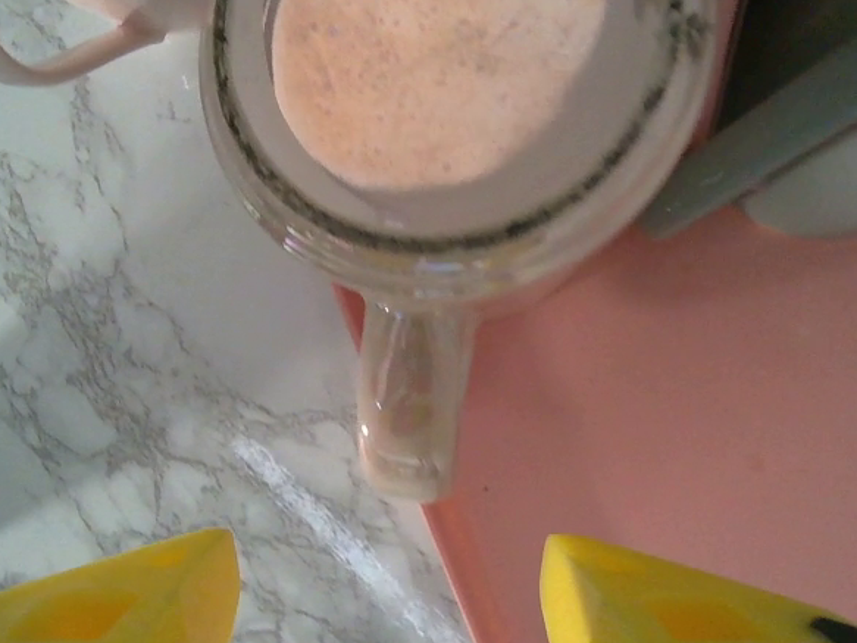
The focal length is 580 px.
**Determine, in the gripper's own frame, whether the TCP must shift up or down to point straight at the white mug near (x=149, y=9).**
up

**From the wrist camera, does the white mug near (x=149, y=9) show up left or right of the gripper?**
left

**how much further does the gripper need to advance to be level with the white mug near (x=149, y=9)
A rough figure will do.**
6 inches

